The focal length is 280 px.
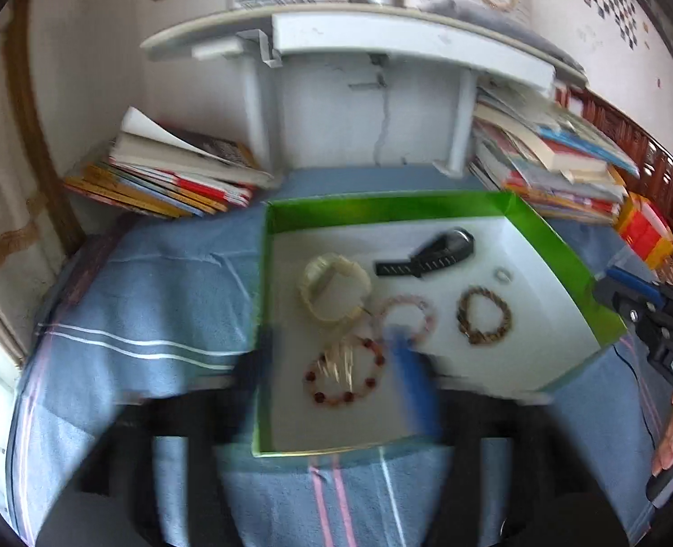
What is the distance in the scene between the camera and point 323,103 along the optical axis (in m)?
0.406

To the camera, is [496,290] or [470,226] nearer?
[496,290]

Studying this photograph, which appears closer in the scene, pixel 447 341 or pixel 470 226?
pixel 447 341

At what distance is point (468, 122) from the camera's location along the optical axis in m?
0.380

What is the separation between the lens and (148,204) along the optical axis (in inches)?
12.54

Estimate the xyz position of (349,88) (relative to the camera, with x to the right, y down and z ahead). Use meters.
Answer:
(0.024, -0.310, 0.391)

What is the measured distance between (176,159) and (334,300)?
0.260 m

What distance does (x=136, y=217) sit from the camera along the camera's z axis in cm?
34.9

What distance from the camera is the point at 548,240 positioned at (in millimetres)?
222

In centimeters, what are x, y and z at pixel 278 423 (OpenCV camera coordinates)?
(-4.0, 10.6, 17.1)

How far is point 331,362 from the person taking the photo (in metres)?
0.204

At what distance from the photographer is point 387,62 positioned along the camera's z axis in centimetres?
35.7

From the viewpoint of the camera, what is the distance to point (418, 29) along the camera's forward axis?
0.128 meters

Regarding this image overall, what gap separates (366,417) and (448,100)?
515 millimetres

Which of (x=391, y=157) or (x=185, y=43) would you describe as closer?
(x=185, y=43)

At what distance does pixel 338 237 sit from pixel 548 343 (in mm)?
236

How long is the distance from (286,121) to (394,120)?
196mm

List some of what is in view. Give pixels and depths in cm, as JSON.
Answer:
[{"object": "blurred gold trinket", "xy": [341, 364], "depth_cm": 20.4}, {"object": "white floor", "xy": [534, 323], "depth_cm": 22.1}]
